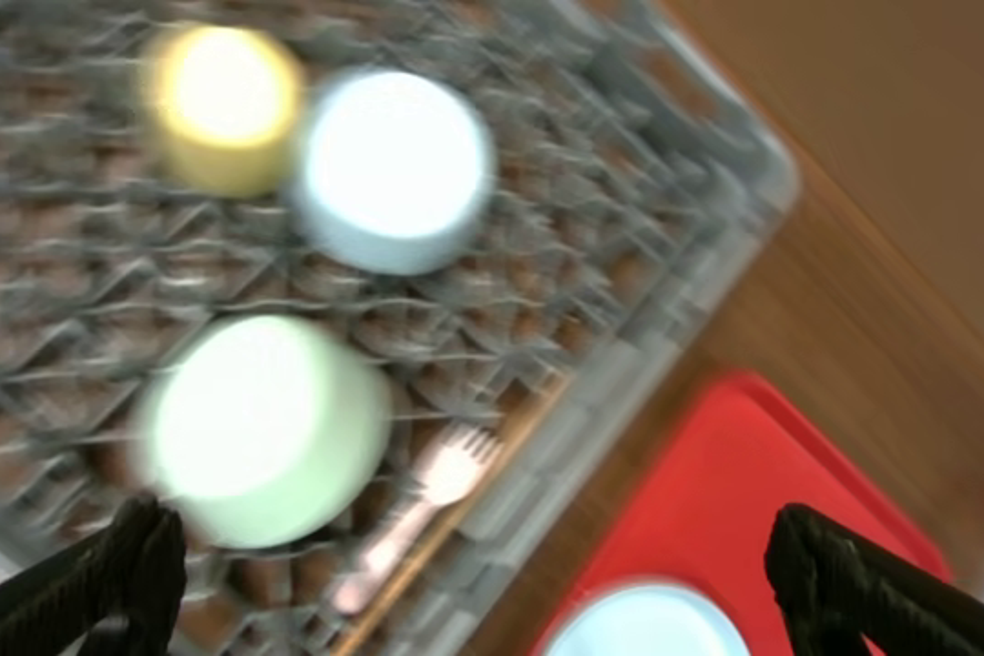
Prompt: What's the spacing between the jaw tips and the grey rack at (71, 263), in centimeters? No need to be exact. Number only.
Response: 36

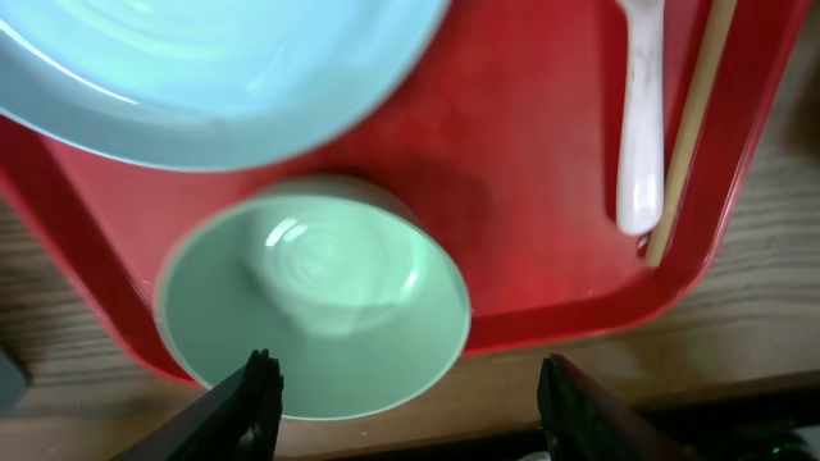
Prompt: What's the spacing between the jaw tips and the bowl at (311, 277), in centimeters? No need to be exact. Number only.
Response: 12

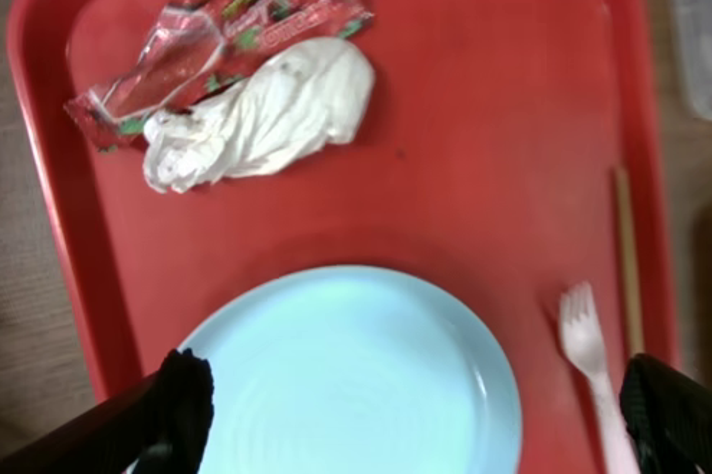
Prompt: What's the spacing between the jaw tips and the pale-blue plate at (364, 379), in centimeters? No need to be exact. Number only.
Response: 15

